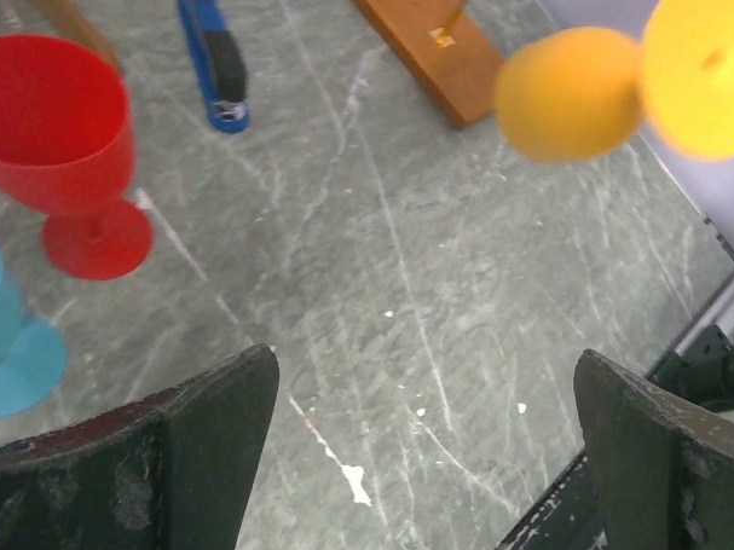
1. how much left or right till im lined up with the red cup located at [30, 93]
23.7cm to the left.
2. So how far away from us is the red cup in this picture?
Approx. 30.1cm.
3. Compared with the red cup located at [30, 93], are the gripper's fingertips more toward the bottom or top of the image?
Bottom.
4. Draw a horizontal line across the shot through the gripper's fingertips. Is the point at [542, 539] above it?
No.
